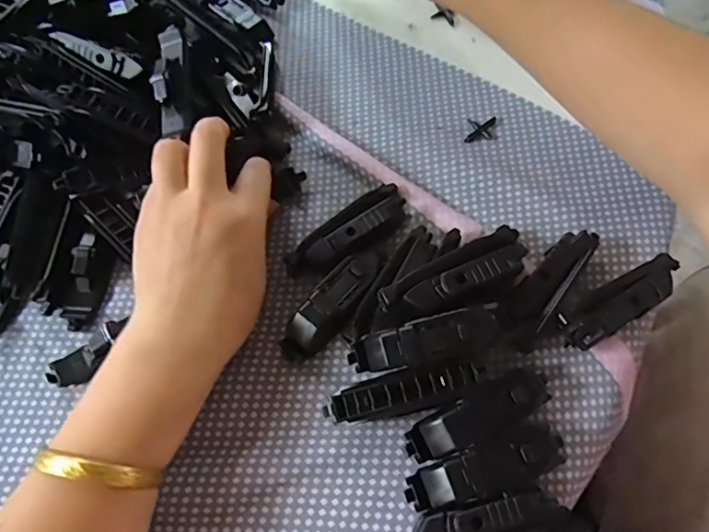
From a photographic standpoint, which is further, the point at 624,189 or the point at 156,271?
the point at 624,189

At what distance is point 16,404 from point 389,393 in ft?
0.666

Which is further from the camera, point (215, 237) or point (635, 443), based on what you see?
point (635, 443)

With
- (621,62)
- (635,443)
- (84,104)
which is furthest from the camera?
(635,443)

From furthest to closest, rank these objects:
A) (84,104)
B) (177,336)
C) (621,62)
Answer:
(84,104) > (621,62) > (177,336)

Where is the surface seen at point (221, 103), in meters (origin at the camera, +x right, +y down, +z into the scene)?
(-0.085, -0.104, 0.329)

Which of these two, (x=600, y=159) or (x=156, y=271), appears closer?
(x=156, y=271)

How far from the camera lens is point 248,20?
378mm

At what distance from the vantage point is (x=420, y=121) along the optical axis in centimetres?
34.9

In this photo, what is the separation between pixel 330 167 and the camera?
33.5 cm

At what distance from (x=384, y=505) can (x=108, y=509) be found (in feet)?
0.411

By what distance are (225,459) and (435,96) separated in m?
0.266

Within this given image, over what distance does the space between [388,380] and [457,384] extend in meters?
0.034

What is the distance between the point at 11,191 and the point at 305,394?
0.213 metres

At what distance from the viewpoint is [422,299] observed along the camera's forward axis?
0.836ft

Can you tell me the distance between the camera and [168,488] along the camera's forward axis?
0.256m

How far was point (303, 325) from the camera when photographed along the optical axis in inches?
10.82

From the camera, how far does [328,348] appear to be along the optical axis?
0.943 feet

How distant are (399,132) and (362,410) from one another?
0.610 ft

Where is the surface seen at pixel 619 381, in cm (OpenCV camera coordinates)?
(14.0, 6.1, 27.6)

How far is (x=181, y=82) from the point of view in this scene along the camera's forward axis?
0.315 meters

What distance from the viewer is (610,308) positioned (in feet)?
0.882

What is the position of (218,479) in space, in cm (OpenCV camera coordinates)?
(-6.6, 10.4, 25.5)
